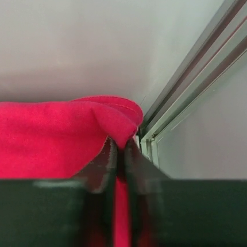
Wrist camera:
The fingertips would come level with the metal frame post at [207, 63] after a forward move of 6.8 centimeters.
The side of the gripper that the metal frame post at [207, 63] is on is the right.
